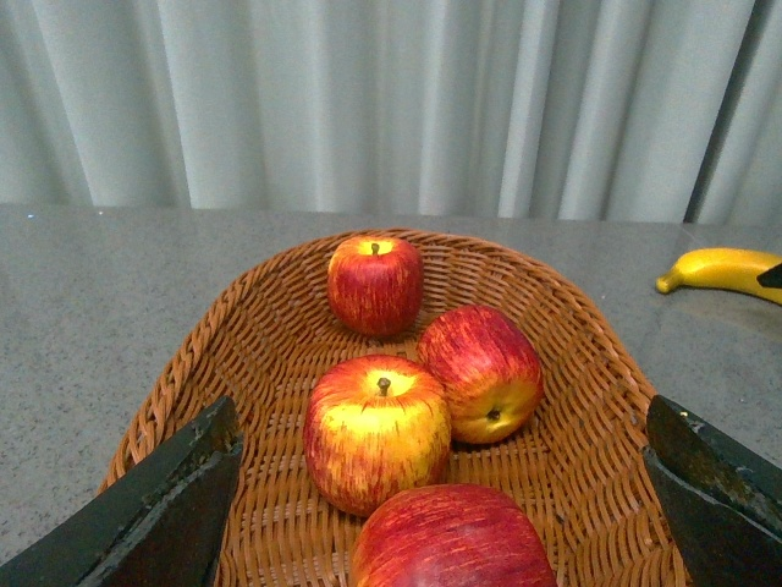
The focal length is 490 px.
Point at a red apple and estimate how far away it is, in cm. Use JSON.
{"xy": [462, 535], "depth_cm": 15.5}
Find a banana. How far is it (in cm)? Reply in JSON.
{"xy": [731, 269], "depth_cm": 45.4}
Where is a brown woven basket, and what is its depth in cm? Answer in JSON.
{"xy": [266, 336], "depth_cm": 32.9}
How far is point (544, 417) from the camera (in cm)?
28.9
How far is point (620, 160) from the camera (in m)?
0.62
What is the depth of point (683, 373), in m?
0.36
